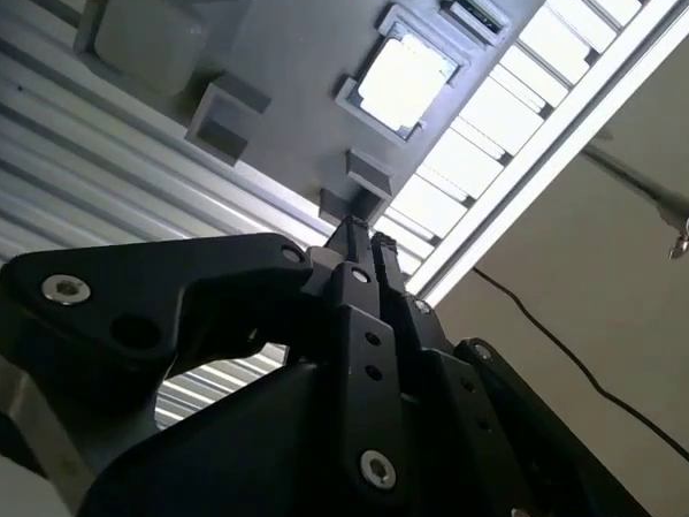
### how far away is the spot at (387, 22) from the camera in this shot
Around 261 millimeters

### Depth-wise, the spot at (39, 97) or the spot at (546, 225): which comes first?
The spot at (39, 97)

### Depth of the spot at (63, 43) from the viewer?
Around 281 millimeters

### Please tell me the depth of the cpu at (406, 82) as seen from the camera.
Around 275 millimeters

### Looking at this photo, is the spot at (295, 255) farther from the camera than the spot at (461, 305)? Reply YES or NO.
NO

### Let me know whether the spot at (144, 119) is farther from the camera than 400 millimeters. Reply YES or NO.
NO

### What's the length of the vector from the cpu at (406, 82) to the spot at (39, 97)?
Around 239 millimeters

